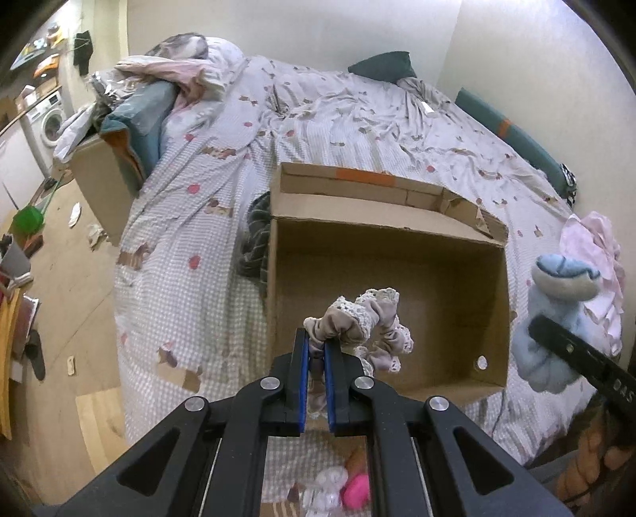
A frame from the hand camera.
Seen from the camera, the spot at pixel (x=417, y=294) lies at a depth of 32 cm.
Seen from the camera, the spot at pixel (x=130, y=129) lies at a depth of 28 cm.
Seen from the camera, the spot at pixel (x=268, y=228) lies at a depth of 31 cm.
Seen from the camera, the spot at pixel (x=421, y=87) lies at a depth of 113 cm.
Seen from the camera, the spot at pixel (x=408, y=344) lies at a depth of 13 cm.
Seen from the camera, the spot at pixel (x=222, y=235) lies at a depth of 37 cm.
